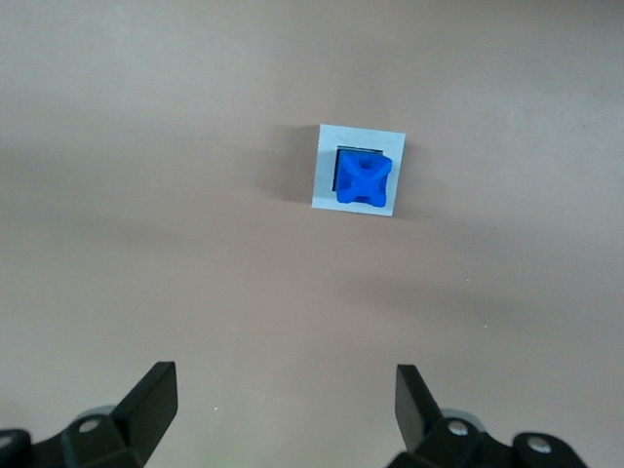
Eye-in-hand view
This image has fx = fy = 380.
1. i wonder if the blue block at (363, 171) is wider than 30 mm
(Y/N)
Y.
